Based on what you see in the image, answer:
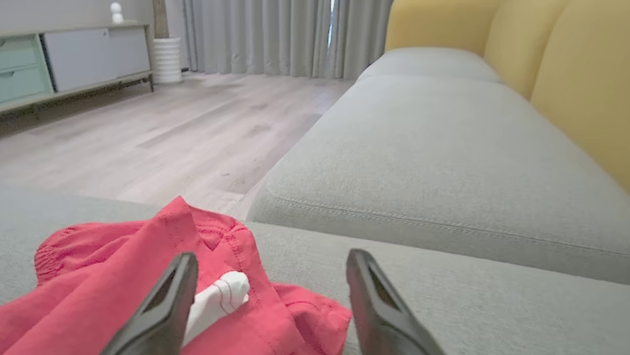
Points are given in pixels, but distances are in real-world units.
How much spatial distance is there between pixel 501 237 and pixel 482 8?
2307 millimetres

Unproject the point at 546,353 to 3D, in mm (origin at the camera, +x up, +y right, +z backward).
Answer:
(-112, 148, -237)

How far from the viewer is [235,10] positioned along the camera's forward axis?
11.966 ft

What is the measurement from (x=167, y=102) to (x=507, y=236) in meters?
2.59

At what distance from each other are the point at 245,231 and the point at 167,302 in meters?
0.16

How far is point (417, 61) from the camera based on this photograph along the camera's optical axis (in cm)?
183.5

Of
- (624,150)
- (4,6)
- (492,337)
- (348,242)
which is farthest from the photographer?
(4,6)

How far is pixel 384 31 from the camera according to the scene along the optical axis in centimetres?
342.0

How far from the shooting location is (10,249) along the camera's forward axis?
0.993ft

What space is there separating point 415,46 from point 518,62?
115.4 centimetres

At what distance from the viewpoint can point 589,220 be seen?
1.597 ft

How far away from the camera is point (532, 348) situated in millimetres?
240

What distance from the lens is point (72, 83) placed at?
215.5 centimetres

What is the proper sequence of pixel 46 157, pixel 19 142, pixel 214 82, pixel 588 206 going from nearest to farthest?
pixel 588 206, pixel 46 157, pixel 19 142, pixel 214 82

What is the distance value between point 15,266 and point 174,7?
388.4cm

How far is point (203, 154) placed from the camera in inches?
65.37

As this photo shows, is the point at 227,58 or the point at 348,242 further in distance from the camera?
the point at 227,58

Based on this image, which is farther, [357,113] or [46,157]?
[46,157]

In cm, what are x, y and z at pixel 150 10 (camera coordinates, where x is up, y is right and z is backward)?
(145.5, -144.4, -328.9)

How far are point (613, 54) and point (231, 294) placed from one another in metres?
0.98

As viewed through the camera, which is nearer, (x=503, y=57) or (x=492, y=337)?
(x=492, y=337)

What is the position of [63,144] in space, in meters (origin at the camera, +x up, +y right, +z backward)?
(0.176, -1.253, -1.735)

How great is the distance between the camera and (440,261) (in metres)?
0.34
